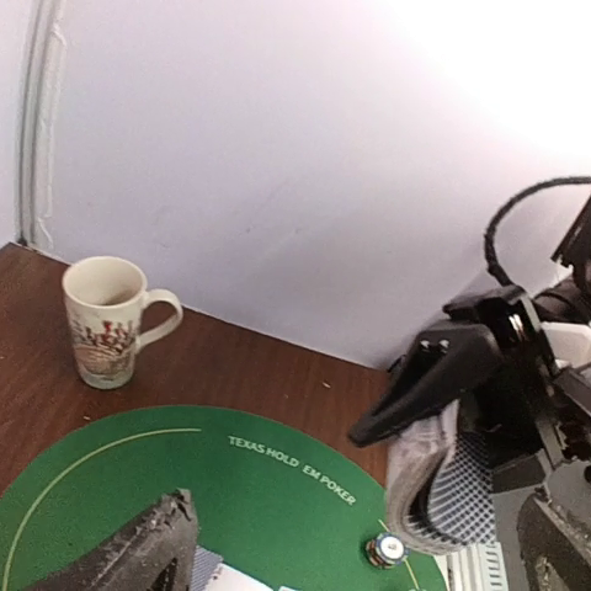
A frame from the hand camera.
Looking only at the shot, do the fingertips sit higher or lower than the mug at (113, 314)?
lower

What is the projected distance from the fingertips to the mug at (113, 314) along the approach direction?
10.4 inches

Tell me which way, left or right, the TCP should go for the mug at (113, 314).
left

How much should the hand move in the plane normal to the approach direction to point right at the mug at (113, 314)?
left 9.7 inches / down 2.9 inches

